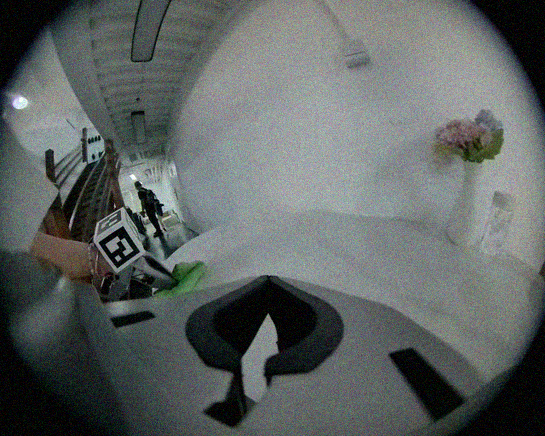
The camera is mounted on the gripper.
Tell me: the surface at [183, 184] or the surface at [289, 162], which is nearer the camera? the surface at [289, 162]
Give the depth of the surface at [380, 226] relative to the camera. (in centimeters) 32.4 cm
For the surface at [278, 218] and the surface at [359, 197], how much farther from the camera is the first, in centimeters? 15.9 cm
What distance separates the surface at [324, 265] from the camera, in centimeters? 25.2 cm
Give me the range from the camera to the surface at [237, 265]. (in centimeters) 30.8 cm
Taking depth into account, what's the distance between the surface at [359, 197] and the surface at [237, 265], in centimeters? 45.9 cm
